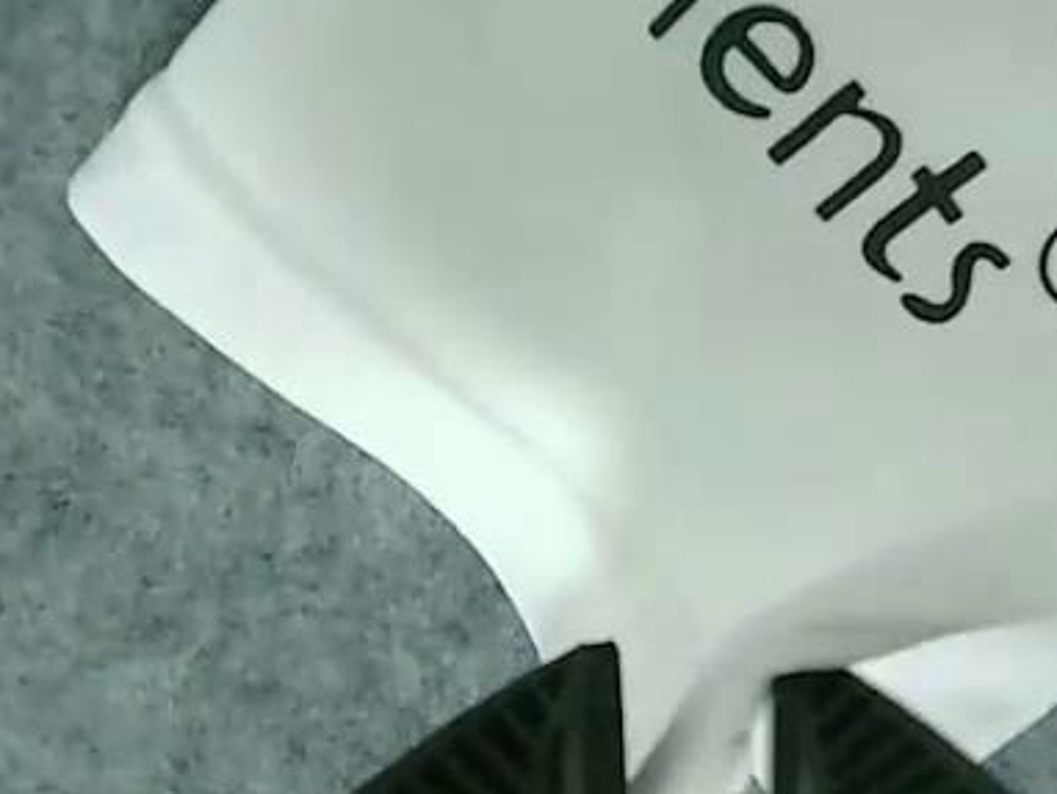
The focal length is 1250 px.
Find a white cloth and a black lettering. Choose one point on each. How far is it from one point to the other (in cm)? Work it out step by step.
White cloth: pixel (715, 242), depth: about 15.2 cm
Black lettering: pixel (734, 37), depth: about 14.6 cm
Offset across the image: about 2.3 cm
Depth offset = 15.2 - 14.6 = 0.6 cm
Total distance = sqrt(offset across the image^2 + depth offset^2) = sqrt(2.3^2 + 0.6^2) = 2.4 cm
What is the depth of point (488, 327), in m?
0.158
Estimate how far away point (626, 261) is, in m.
0.154
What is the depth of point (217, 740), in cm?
19.1
